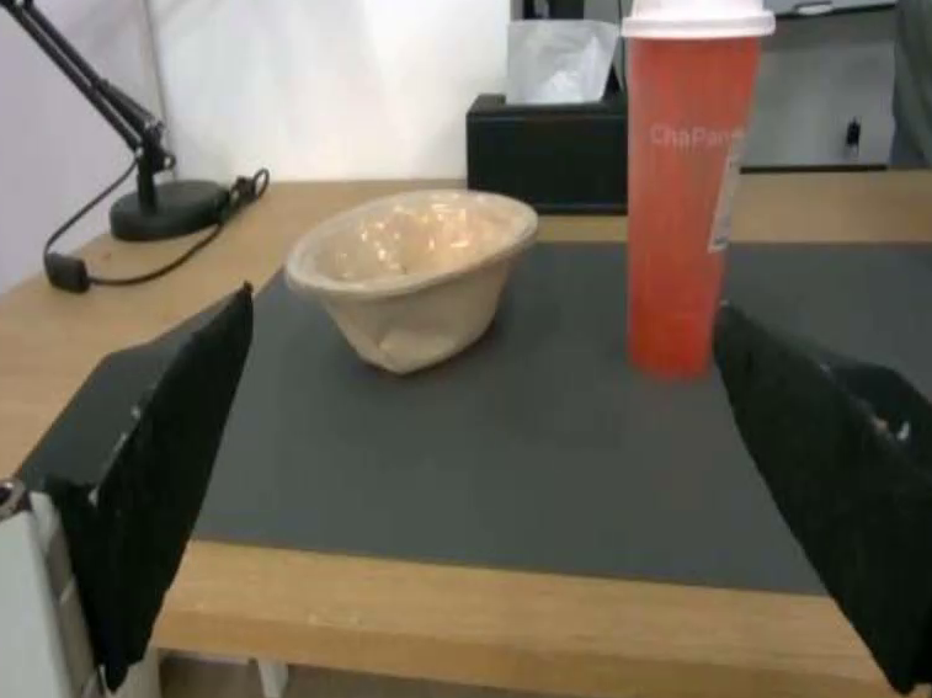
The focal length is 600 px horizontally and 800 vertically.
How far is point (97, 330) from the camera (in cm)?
53.6
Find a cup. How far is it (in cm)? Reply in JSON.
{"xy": [692, 41], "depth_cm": 33.7}
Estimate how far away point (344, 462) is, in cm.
35.8
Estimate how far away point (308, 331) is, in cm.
50.2
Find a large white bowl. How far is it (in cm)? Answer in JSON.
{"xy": [393, 289], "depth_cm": 37.3}
